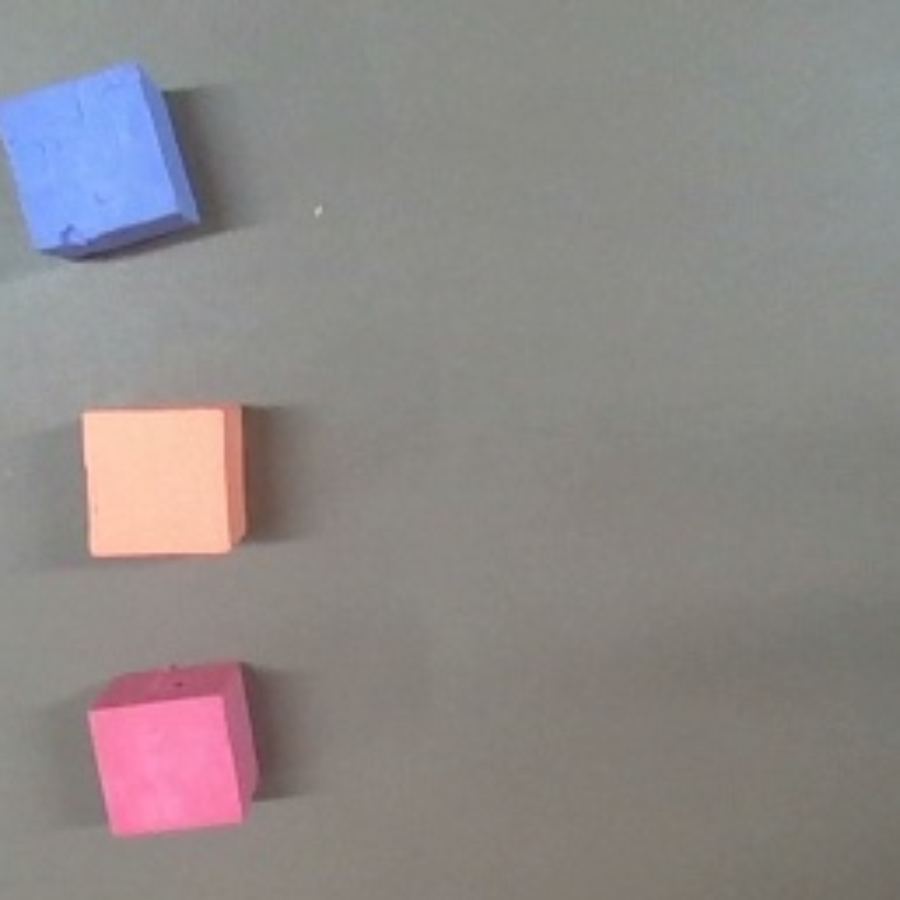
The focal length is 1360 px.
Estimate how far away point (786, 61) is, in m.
0.575
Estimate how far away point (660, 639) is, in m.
0.634
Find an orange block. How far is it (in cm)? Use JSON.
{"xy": [162, 467], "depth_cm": 55.9}
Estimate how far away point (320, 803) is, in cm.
65.6
